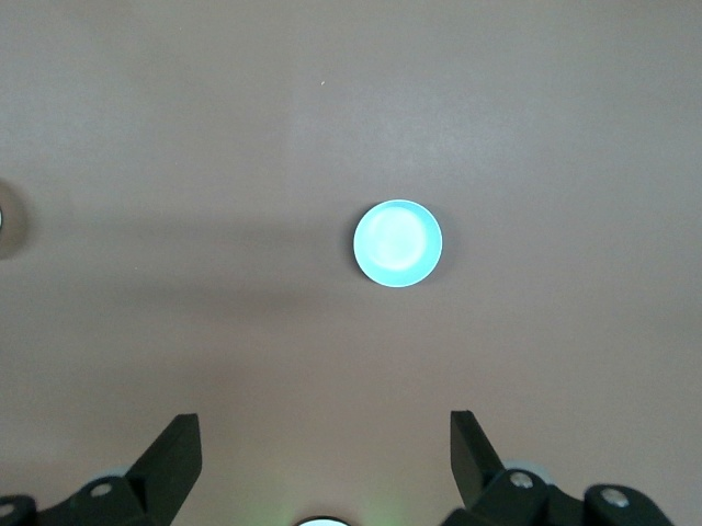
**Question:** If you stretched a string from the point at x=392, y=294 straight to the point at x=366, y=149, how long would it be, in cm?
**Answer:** Looks like 21.2 centimeters.

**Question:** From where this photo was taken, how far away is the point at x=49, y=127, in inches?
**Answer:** Roughly 22.9 inches from the viewpoint.

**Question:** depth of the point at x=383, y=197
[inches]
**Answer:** Looks like 23.7 inches.

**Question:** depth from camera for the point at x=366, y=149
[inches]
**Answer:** It's about 23.2 inches away.

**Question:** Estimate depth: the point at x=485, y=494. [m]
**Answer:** I'd estimate 0.101 meters.

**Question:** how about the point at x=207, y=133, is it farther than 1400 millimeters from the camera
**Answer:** nope

